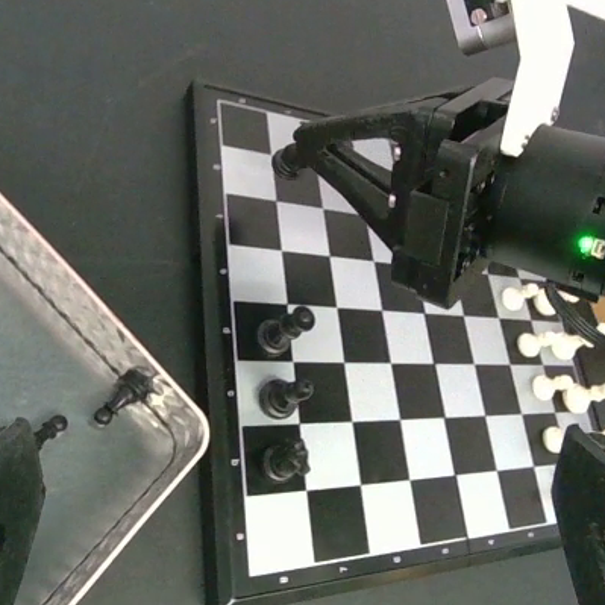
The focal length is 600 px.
- Which of the board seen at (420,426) or the black pawn seen at (275,335) is nearest the gripper's fingertips?
= black pawn
